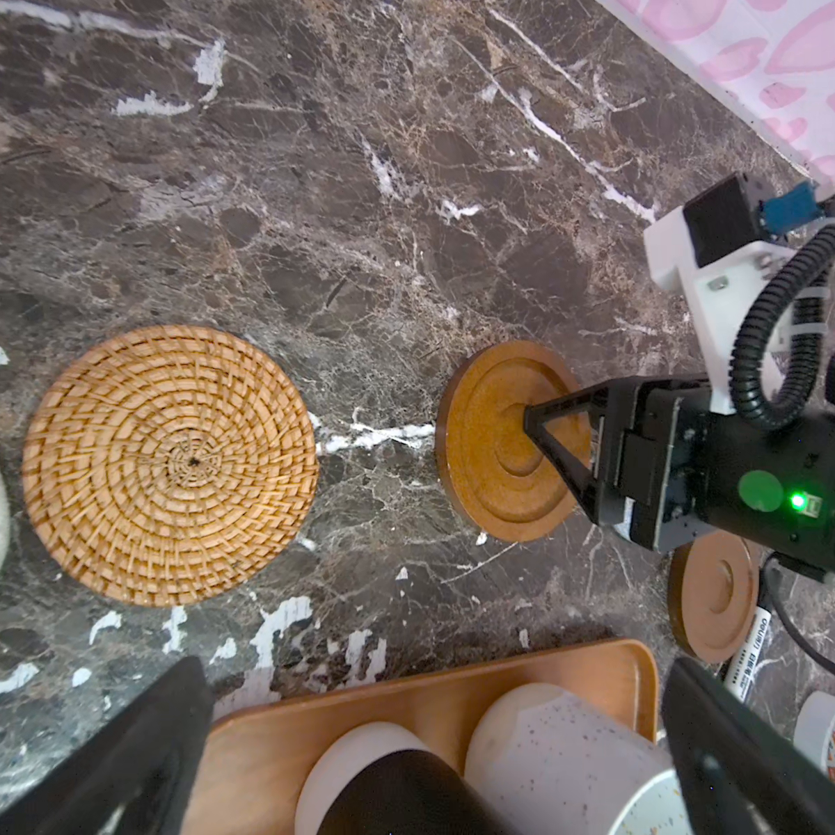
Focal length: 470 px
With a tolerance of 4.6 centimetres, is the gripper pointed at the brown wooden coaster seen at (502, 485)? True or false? False
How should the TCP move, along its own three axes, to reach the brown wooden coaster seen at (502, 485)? Right 3.9 centimetres, down 6.5 centimetres and forward 15.9 centimetres
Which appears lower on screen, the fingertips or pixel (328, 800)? Pixel (328, 800)
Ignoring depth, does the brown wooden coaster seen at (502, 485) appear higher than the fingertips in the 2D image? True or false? True
